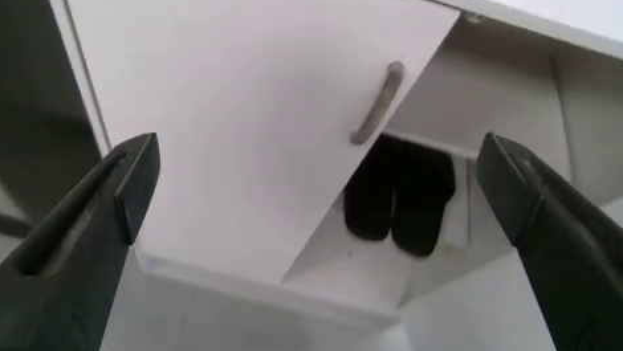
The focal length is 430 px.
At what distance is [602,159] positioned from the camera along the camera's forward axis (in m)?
0.46

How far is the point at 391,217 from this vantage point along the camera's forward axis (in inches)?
25.69

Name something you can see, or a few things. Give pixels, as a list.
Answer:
- cabinet (229, 77)

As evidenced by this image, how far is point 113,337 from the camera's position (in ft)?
2.60

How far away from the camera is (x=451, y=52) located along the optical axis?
0.53 meters

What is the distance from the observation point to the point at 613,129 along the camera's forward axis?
452mm
